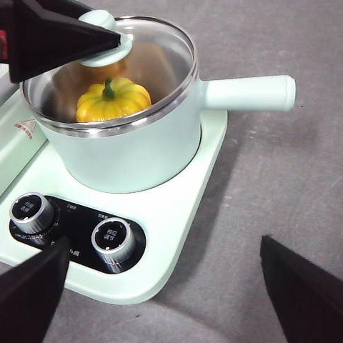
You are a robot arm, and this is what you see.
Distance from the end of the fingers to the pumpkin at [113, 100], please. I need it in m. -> Around 0.218m, I'd say.
